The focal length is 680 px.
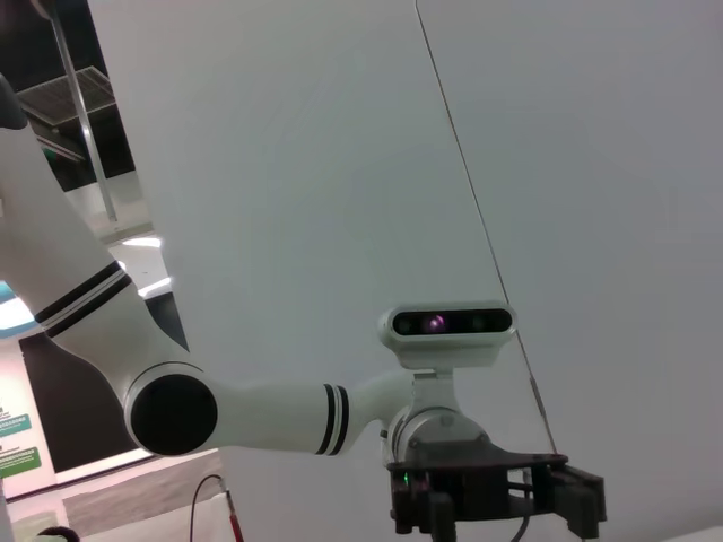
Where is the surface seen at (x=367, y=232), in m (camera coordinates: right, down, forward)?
(-0.002, -0.048, 0.812)

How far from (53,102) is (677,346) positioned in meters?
5.224

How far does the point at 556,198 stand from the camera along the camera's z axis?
78.4 cm

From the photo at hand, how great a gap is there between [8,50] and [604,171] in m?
4.677

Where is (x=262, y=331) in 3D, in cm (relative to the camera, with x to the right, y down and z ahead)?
(-13.0, 7.2, 83.2)

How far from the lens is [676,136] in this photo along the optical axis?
30.06 inches

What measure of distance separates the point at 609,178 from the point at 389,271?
0.887 feet

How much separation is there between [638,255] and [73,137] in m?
5.592

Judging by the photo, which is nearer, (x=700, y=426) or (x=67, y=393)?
(x=700, y=426)

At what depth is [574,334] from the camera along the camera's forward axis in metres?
0.790

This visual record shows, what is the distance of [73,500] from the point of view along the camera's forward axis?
4.353 meters

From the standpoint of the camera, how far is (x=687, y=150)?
0.762m

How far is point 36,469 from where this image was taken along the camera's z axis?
15.024 ft

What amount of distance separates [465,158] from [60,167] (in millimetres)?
5546

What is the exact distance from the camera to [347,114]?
0.811 meters

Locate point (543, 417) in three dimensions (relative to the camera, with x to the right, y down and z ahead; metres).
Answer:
(0.202, 0.168, 0.796)

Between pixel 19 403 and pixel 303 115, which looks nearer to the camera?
pixel 303 115

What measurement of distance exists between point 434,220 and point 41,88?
16.048ft

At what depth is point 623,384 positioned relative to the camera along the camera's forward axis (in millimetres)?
786

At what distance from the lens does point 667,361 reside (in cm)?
77.9

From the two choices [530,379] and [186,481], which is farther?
[186,481]
